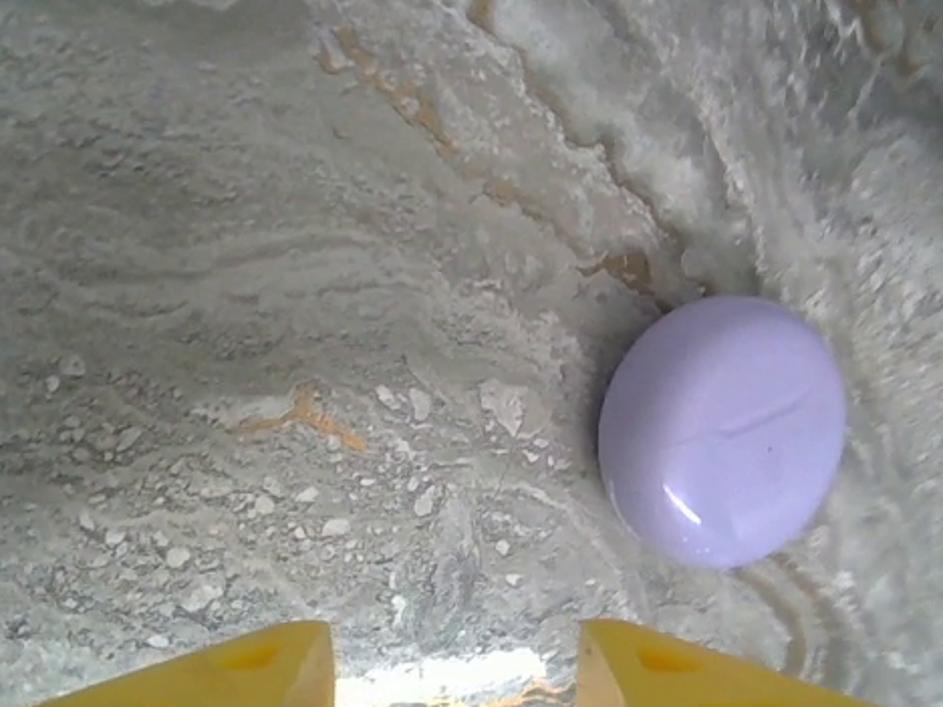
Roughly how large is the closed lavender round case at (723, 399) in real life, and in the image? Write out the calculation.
True size ≈ 4.8 cm
Opposite edges: (723, 297), (723, 567)
Size in pixels = 567 - 297 = 270 px
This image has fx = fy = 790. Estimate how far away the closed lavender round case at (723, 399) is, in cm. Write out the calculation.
Depth = focal length * true size / size in pixels = 790 * 4.8 / 270 = 14.0 cm
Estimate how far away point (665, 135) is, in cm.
14.1
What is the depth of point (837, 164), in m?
0.159
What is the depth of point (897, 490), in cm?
18.4
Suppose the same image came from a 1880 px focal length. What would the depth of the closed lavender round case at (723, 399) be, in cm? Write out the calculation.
Depth = focal length * true size / size in pixels = 1880 * 4.8 / 270 = 33.4 cm
